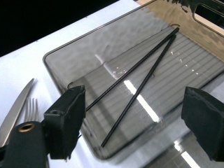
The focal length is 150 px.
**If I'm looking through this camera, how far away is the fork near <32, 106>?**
Approx. 0.254 m.

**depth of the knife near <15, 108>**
Approx. 0.253 m.

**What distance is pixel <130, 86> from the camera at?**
Approx. 0.248 m.

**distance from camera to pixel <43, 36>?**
Approx. 0.380 m.

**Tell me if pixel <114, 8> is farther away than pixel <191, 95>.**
Yes.

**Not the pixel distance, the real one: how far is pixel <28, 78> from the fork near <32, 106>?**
Approx. 0.065 m.

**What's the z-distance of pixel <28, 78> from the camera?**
Approx. 0.290 m.

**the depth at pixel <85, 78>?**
Approx. 0.271 m.

